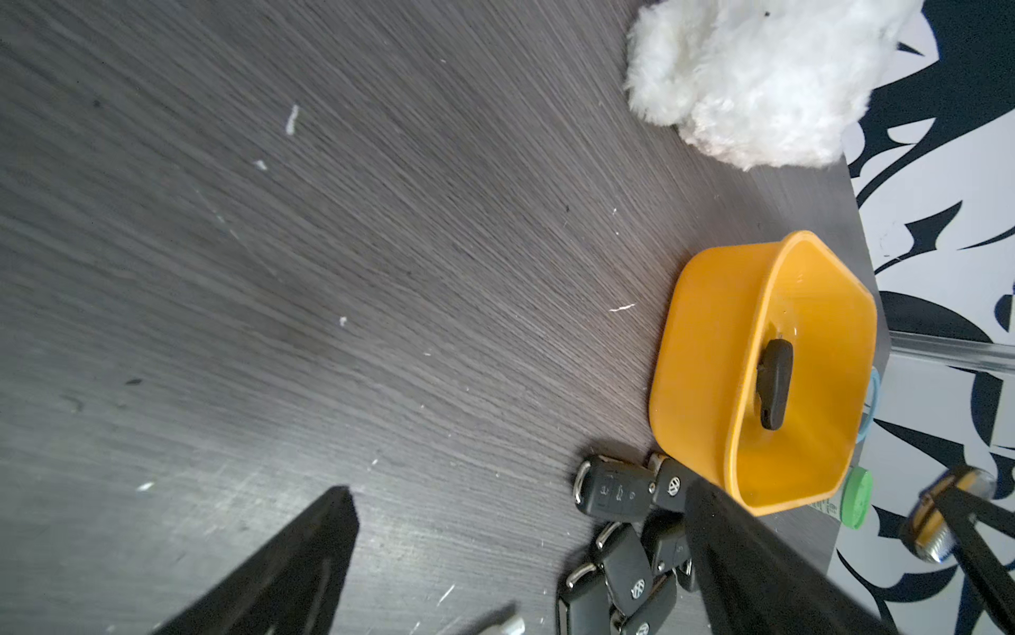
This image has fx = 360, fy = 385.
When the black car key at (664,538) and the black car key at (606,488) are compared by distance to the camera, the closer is the black car key at (606,488).
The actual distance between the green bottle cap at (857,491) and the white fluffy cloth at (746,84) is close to forty-seven centimetres.
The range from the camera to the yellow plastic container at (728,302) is twenty-one centimetres.
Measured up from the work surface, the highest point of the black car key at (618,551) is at two centimetres.
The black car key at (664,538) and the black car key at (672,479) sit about four centimetres from each other.
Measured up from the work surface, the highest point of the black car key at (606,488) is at two centimetres.
